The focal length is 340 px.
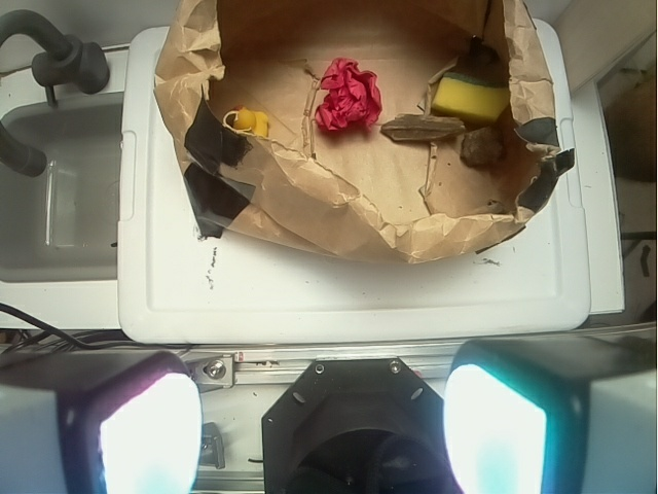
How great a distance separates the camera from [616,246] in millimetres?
284

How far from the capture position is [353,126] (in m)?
0.301

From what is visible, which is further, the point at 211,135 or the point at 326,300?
the point at 326,300

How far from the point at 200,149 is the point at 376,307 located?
18.3 cm

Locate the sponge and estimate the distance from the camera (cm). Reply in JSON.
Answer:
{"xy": [470, 100], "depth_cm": 26.6}

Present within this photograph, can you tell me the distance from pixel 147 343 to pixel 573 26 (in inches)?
18.67

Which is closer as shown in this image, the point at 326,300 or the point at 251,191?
the point at 251,191

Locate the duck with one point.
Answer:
[249,122]

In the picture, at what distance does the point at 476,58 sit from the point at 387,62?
7.7 centimetres

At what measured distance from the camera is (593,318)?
0.282m

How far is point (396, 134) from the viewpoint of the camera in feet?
0.959

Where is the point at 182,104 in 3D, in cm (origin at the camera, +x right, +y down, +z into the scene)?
(-7.1, -8.0, 18.1)

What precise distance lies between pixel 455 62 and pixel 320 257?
0.206 m

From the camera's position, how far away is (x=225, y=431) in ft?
0.919

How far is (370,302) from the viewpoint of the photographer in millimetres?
285

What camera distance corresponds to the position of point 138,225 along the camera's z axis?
0.965 feet

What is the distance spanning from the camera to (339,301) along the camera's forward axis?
286mm

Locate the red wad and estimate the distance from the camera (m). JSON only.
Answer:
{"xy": [346, 95], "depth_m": 0.268}

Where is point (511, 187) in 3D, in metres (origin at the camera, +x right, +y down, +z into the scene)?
(0.156, -0.050, 0.259)
